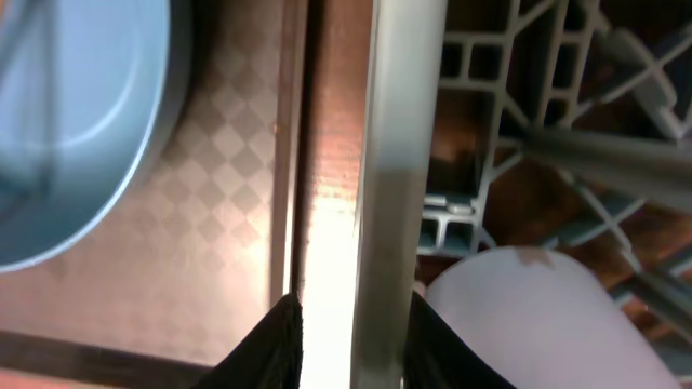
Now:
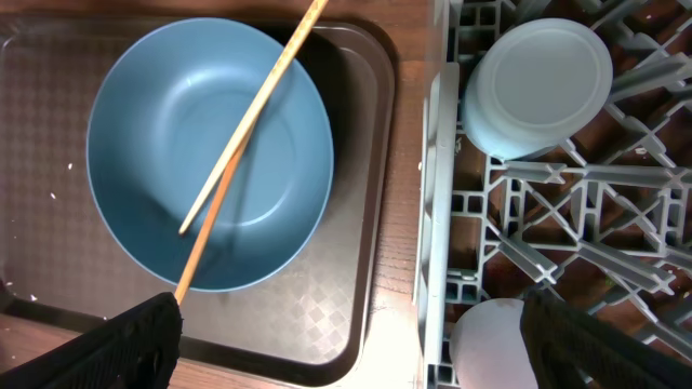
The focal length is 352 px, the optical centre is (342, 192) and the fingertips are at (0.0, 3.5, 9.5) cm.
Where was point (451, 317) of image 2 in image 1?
[420, 273]
